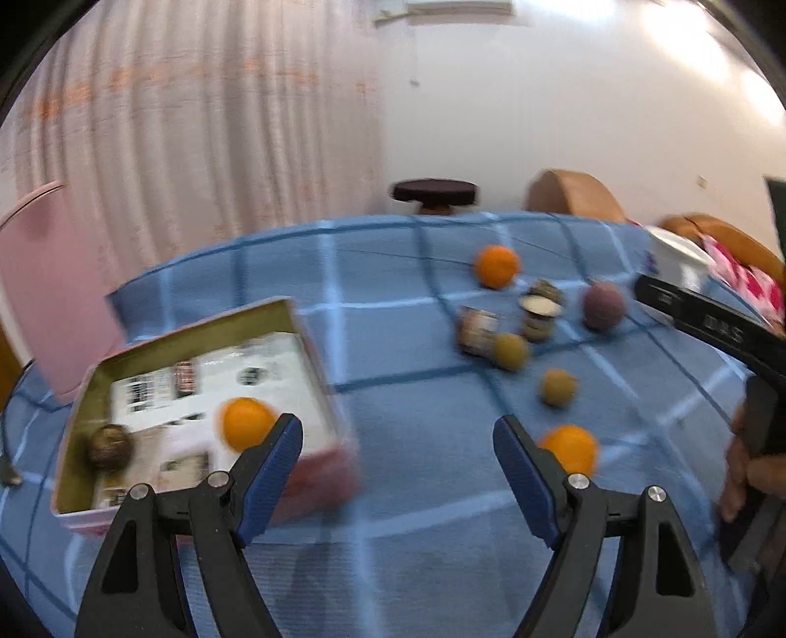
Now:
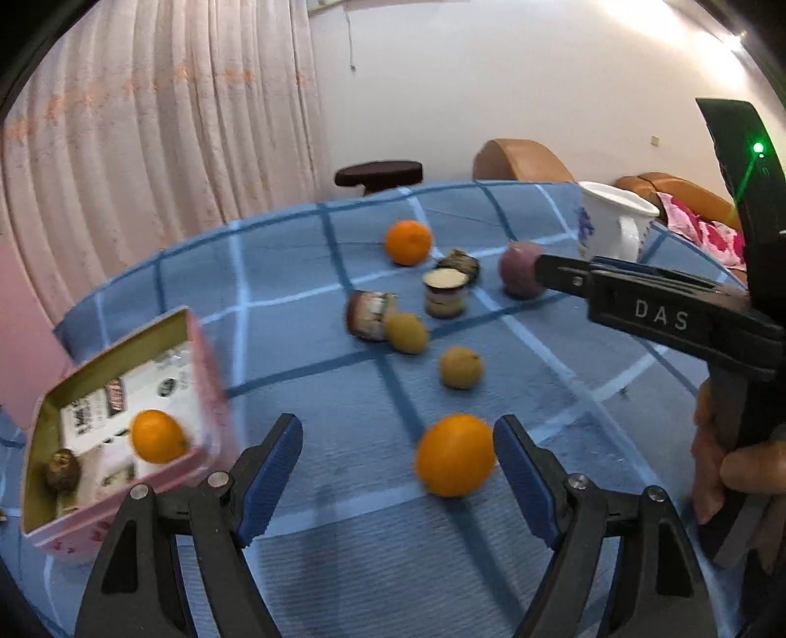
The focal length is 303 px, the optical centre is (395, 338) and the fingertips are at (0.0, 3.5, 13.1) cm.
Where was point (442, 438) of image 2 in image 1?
[555, 447]
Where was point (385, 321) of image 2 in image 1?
[496, 338]
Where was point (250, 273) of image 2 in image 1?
[341, 273]
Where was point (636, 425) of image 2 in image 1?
[688, 449]
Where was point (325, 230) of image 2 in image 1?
[417, 243]
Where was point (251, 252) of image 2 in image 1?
[342, 253]
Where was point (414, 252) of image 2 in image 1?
[502, 277]
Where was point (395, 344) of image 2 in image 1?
[499, 361]
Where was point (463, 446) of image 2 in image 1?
[571, 454]
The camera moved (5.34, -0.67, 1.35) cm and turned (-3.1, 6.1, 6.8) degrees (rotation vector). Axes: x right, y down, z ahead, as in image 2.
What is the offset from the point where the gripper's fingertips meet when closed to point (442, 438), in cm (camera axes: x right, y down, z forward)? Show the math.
Match in image 1: (555, 447)
Lens distortion: too large to triangulate
Estimated depth ~ 12.4 cm
Right of the camera ~ 2.0 cm
Down from the camera ~ 4.3 cm
Offset = (right, down, depth) - fingertips = (2.0, 4.3, 12.4) - (0.0, 3.5, 13.1) = (2.0, 0.8, -0.7) cm
Would closing now pinch that exact spot? maybe
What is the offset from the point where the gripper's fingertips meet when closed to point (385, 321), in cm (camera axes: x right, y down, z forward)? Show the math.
Match in image 1: (496, 338)
Lens distortion: small
Corrected for the turn = (496, 338) rotated by (3.1, -6.1, -6.8) degrees = (460, 312)
Shift in x = 460 - 385 = 75 px
Pixels from centre = 460 - 395 = 65 px
Depth = (focal length * move right - pixels from centre * move ahead) / shift = (303 * 5.34 - 65 * 1.35) / 75 = (1618.02 - 87.75) / 75 = 1530.27 / 75 = 20.4 cm
Right of the camera = (x - centre x) * depth / focal length = (385 - 395) * 20.4 / 303 = -0.7 cm
Down from the camera = (y - centre y) * depth / focal length = (321 - 338) * 20.4 / 303 = -1.1 cm
Offset = (right, down, depth) - fingertips = (-0.7, -1.1, 20.4) - (0.0, 3.5, 13.1) = (-0.7, -4.6, 7.3) cm
Would closing now pinch that exact spot? no
